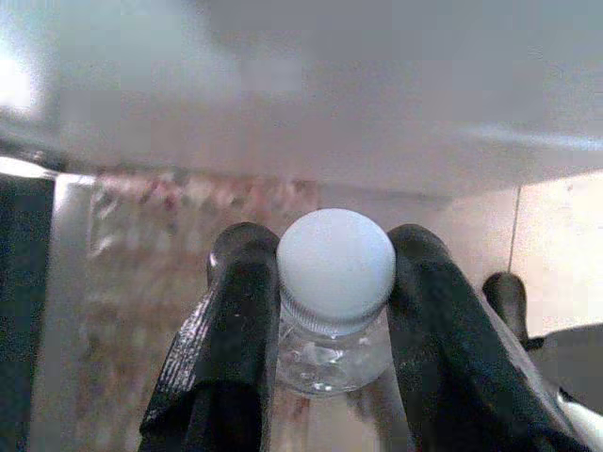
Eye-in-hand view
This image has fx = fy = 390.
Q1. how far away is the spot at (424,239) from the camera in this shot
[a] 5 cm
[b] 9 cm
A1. [b] 9 cm

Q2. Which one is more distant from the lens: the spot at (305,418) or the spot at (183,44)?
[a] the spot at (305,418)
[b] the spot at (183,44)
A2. [a] the spot at (305,418)

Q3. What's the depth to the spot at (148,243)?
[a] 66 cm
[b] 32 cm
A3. [a] 66 cm

